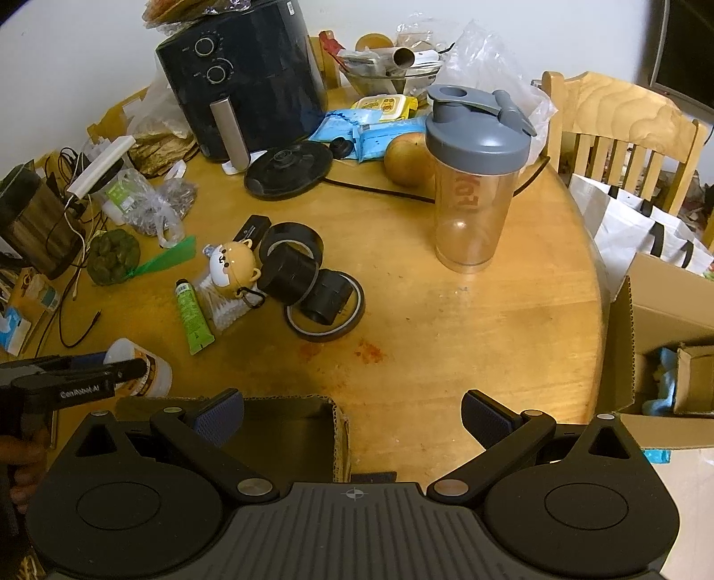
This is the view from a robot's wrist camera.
Q1. Farther one, the dog-face case located at 234,263 or the open cardboard box located at 312,406? Tell me briefly.
A1. The dog-face case is farther.

Q2. Straight-line distance, the green tube located at 192,316 to the onion located at 408,159, in mm? No need to be exact. Tell me briefly.
A2. That's roughly 339 mm.

Q3. How far back from the lens is the black air fryer located at 250,75, in mm? No need to be exact. Tell me briefly.
A3. Roughly 408 mm.

Q4. How do the shaker bottle located at 475,178 and point 397,98 compare, which is closer to the camera? Tell me briefly.
A4. The shaker bottle located at 475,178 is in front.

Q5. Give me the range from the camera to the green tube located at 192,316. Answer in mm. No need to be exact. Tell me briefly.
A5. I'd estimate 377 mm.

Q6. Is the onion located at 408,159 more than 600 mm from where the picture was taken?
A6. no

Q7. How far away does point 168,345 sit from the point where this was shot, in mm? No need to be exact. Tell me briefly.
A7. That's 383 mm.

